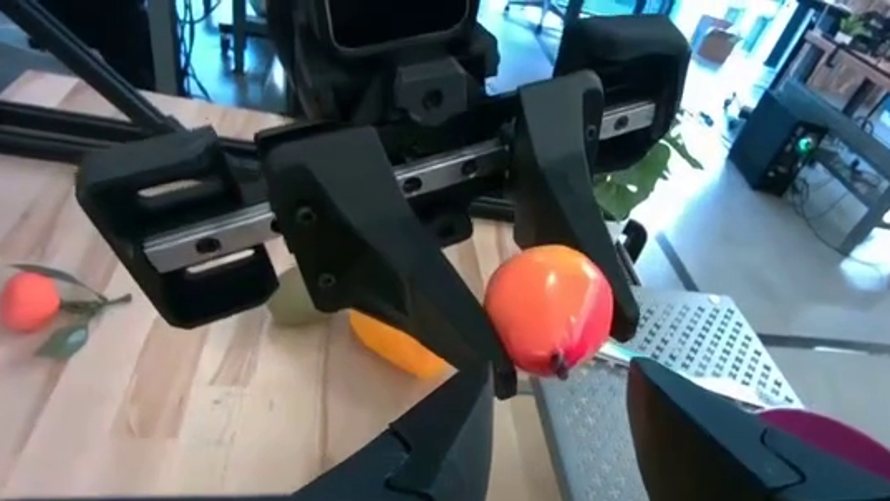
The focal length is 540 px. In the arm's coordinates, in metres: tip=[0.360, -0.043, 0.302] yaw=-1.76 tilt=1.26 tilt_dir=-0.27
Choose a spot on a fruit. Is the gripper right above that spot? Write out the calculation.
Fruit: at (547, 299)
Where the gripper would land: below the image
Error right in the image: about -0.006 m
Error up in the image: about 0.016 m
Image right, in the arm's axes = (cos(yaw), sin(yaw)) = (cos(-1.76), sin(-1.76)) = (-0.188, -0.982)
Image up, in the arm's axes = (-sin(yaw), cos(yaw)) = (0.982, -0.188)
Move = error right * image right + error up * image up = -0.006 * (-0.188, -0.982) + 0.016 * (0.982, -0.188) = (0.017, 0.003) m
Goal = tip + move = (0.360, -0.043) + (0.017, 0.003) = (0.377, -0.040) m
Distance to move = sqrt(0.017^2 + 0.003^2) = 0.017 m
Lined up (within 0.02 m)? 0.017 < 0.02, so yes
